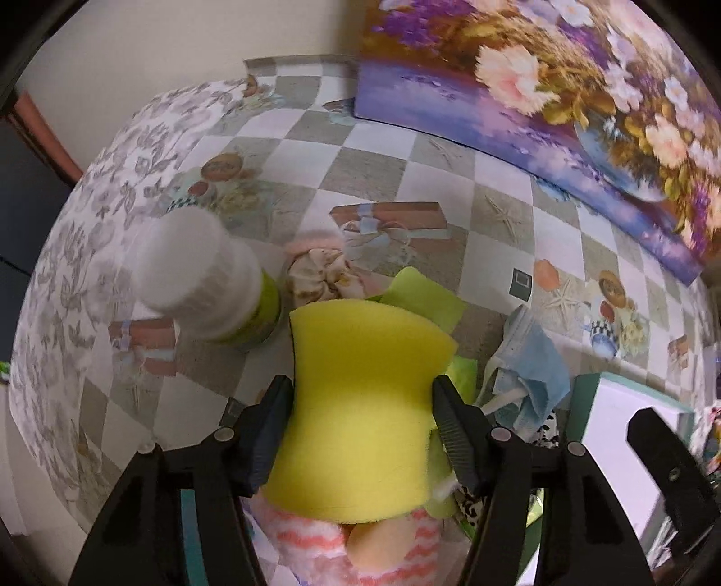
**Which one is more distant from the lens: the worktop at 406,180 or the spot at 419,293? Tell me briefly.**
The worktop.

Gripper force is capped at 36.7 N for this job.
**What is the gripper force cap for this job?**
36.7 N

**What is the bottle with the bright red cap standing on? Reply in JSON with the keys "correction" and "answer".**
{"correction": "The bottle's cap is white, not red.", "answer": "It is standing on a patterned tablecloth."}

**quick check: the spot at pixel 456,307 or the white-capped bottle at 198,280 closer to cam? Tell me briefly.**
That's the white-capped bottle at 198,280.

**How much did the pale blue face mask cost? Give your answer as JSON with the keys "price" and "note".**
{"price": null, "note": "The photo can't show what the mask cost."}

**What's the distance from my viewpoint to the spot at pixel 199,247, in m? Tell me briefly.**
Depth: 0.095 m.

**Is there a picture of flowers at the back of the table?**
Yes, a colourful picture of flowers is at the back of the table.

